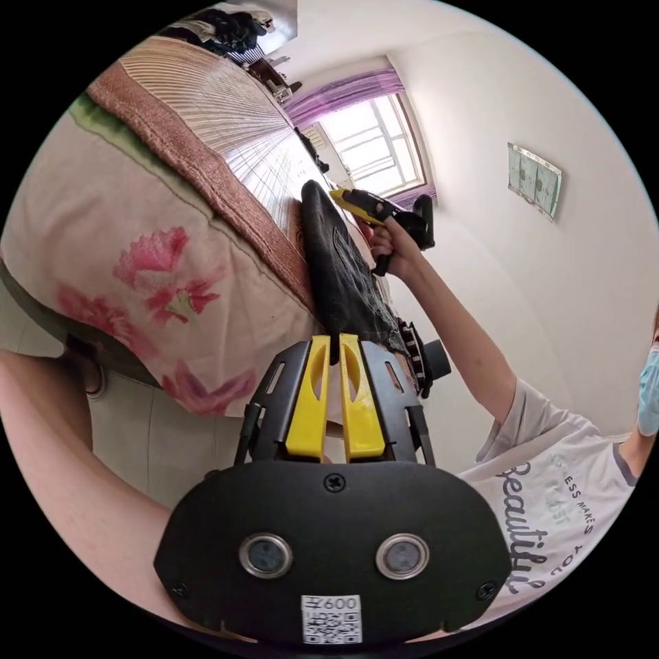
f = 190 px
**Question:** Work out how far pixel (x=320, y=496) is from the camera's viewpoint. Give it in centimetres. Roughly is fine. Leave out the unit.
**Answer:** 4

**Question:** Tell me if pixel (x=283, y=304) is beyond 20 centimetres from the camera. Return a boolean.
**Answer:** True

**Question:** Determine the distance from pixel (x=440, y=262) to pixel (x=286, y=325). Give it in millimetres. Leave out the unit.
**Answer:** 5549

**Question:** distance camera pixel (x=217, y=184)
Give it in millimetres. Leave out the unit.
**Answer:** 139

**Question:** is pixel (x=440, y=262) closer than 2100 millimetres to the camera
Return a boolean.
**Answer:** False

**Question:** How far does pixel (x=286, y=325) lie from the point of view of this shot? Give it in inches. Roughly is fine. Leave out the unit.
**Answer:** 10

